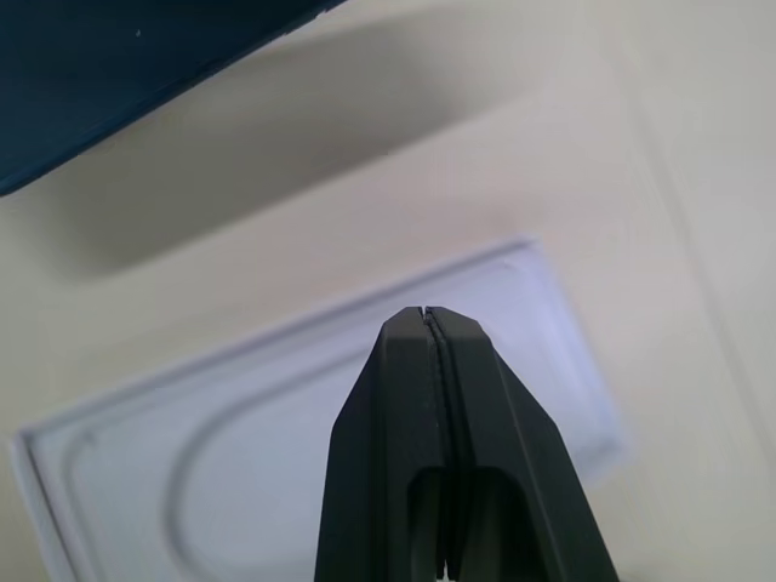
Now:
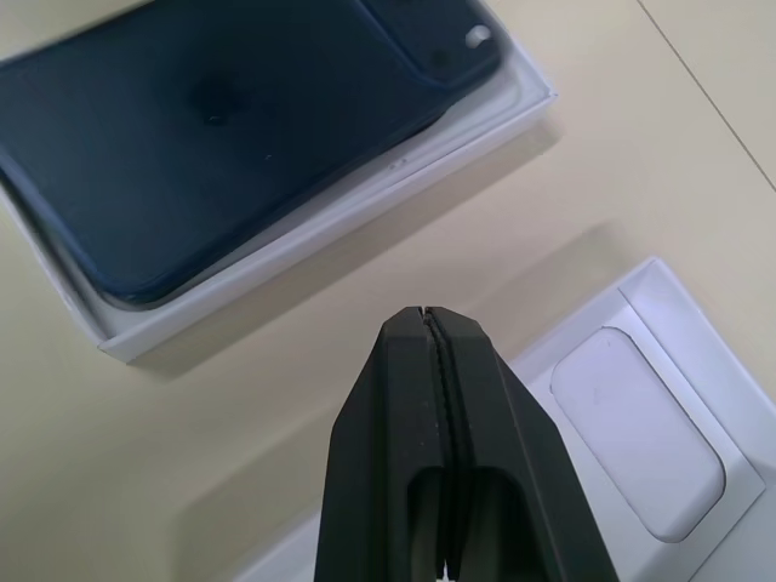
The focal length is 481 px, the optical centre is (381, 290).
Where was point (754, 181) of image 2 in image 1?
out of view
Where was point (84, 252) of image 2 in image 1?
out of view
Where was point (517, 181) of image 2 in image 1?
hidden
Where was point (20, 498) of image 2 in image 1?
out of view
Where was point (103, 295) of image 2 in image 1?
out of view
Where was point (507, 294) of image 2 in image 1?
out of view
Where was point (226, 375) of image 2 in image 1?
out of view
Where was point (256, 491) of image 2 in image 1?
out of view
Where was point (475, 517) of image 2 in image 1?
on the gripper
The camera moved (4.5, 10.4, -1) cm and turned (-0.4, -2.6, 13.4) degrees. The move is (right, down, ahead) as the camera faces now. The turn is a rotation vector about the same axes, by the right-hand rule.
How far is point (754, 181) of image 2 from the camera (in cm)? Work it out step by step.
In image 1: out of view, so can't triangulate
Depth ≈ 21.9 cm
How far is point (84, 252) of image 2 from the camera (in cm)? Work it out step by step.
In image 1: out of view, so can't triangulate
Depth ≈ 13.6 cm
